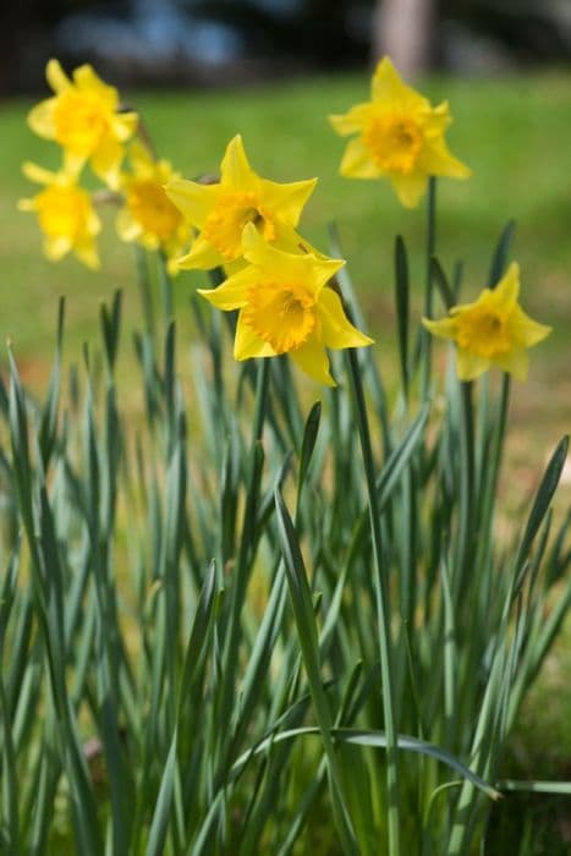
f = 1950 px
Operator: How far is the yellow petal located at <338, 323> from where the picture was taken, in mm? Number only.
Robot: 970
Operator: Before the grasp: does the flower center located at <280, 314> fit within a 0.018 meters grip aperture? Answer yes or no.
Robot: No.
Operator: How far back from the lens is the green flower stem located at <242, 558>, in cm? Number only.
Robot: 105.5
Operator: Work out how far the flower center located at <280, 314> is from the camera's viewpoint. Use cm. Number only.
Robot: 96.9
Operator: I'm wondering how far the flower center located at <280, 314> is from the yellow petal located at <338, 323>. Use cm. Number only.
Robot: 2.9
